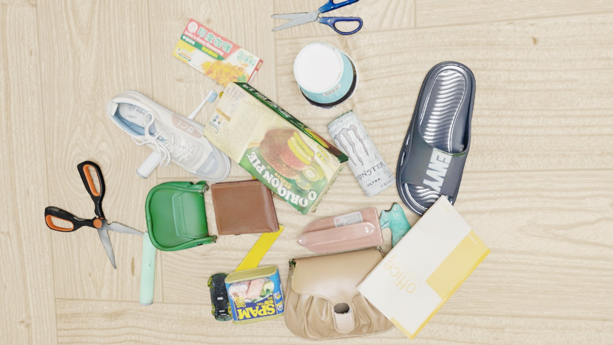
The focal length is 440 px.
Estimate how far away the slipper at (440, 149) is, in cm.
72.3
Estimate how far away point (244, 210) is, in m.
0.796
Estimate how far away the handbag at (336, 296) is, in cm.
75.9
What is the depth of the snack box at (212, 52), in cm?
81.5
